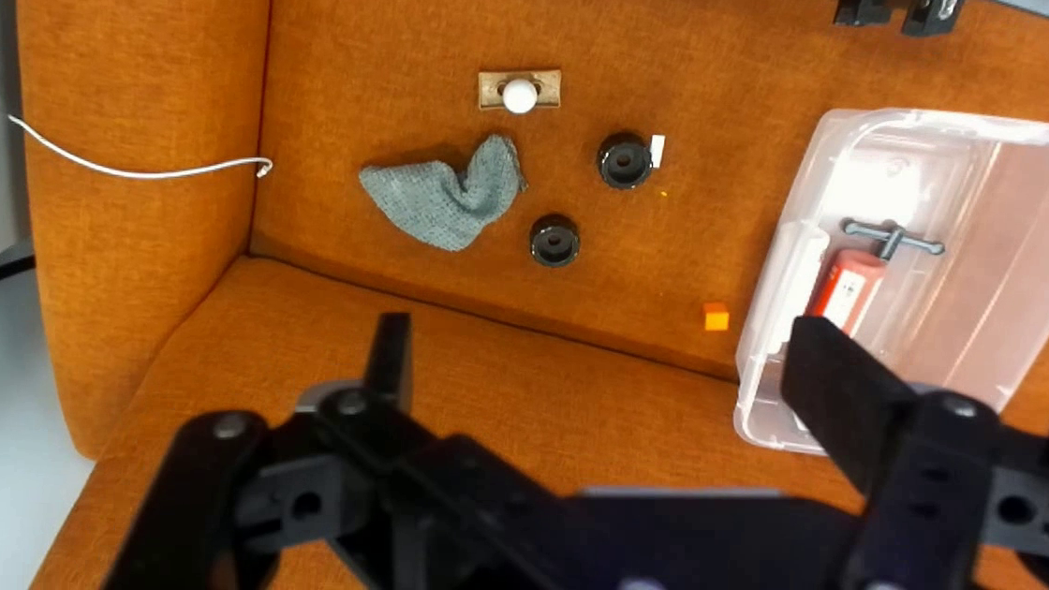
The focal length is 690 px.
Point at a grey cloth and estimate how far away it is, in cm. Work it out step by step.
Pixel: (439, 202)
Edges: (386, 215), (524, 180)
Apparent size = sqrt((524 - 386)^2 + (215 - 180)^2) = 142 px
True size ≈ 16.5 cm
Depth = focal length * true size / apparent size = 690 * 16.5 / 142 = 80.2 cm
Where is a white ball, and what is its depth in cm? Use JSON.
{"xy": [518, 90], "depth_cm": 73.0}
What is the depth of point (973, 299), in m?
0.777
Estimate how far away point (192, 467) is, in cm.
9.8
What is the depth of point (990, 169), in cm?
75.9
